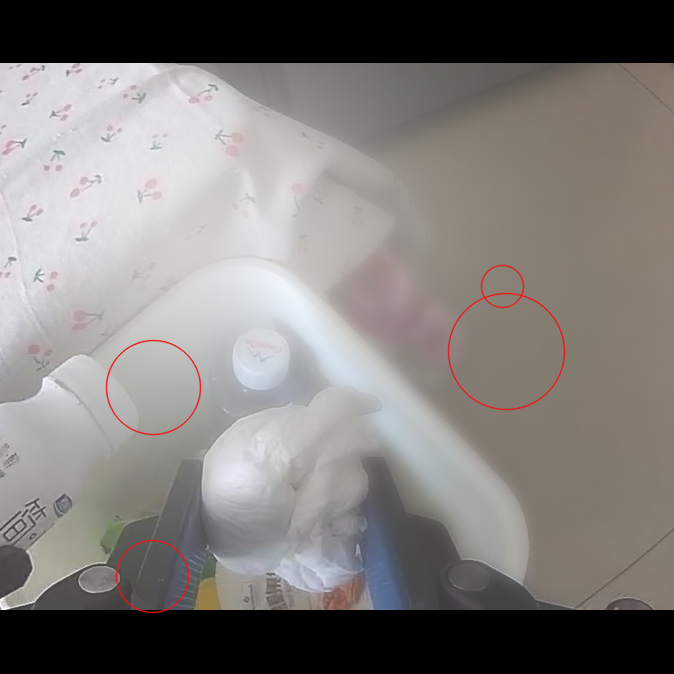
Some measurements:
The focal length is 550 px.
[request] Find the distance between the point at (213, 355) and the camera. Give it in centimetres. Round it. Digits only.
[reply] 31
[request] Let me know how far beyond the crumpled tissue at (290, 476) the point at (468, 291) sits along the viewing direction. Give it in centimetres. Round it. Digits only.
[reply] 45
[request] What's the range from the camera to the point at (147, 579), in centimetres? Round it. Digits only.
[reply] 8
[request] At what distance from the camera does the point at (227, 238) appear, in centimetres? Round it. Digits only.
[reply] 27
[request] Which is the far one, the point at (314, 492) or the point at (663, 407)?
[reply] point at (663, 407)
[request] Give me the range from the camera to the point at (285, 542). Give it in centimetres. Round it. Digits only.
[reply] 11
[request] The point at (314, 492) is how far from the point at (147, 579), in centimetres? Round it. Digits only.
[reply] 4
